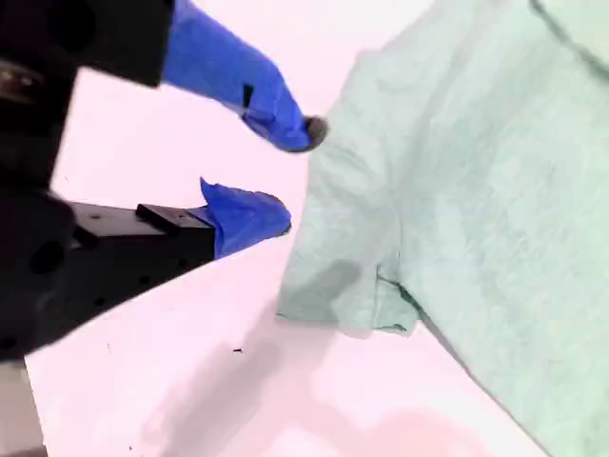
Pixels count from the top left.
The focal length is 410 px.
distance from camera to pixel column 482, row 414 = 14.7 cm
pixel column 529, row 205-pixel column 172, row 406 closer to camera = Pixel column 529, row 205
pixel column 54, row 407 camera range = 25.1 cm
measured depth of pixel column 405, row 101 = 21.3 cm
